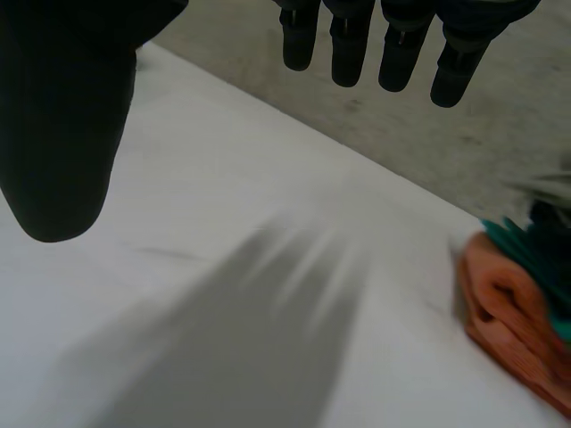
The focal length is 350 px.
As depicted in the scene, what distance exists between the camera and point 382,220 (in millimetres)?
394

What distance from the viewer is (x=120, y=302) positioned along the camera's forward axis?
170mm

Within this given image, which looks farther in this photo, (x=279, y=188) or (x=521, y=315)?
(x=279, y=188)

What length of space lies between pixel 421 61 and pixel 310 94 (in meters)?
0.20

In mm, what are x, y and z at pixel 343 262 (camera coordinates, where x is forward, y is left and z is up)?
(282, -49, -41)

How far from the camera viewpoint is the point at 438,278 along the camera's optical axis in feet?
1.06

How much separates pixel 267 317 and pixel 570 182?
293mm

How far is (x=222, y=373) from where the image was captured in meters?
0.16

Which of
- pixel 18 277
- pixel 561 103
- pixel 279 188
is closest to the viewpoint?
pixel 18 277

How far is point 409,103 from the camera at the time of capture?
596 millimetres

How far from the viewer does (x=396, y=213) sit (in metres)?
0.43

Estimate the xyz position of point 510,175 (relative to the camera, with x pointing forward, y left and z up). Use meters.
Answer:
(0.572, -0.375, 0.059)

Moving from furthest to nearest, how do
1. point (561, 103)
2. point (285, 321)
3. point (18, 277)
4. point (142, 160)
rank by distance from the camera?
point (561, 103) → point (142, 160) → point (285, 321) → point (18, 277)

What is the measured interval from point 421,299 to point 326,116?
45.0 cm

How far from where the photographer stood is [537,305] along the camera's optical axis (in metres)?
0.22

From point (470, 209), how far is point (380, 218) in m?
0.31

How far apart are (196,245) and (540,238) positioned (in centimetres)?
27.7

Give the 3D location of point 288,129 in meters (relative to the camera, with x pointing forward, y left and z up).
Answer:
(0.567, -0.010, 0.131)

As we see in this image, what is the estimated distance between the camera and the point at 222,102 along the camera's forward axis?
0.54 m

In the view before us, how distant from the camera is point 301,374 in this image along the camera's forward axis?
0.574ft

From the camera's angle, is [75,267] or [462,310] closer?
[75,267]

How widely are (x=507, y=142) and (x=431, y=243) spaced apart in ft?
0.96

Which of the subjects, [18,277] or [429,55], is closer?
[18,277]
